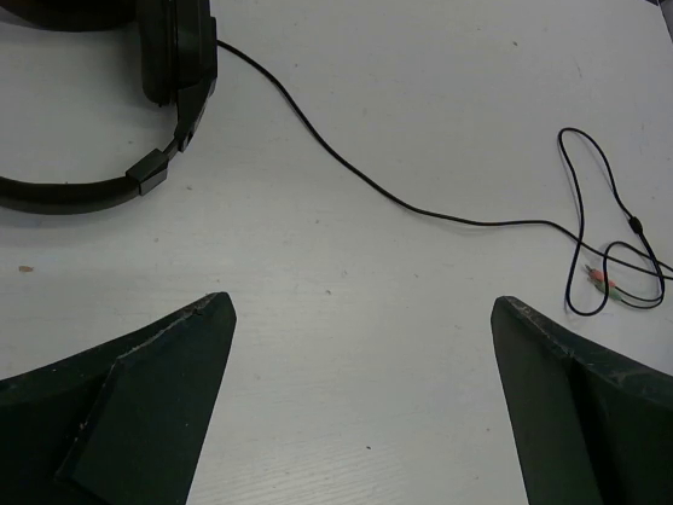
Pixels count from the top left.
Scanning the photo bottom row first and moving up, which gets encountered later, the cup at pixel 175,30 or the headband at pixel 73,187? the cup
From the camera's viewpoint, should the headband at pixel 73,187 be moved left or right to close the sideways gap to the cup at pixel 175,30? right
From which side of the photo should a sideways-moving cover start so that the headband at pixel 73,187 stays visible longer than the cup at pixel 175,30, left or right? right
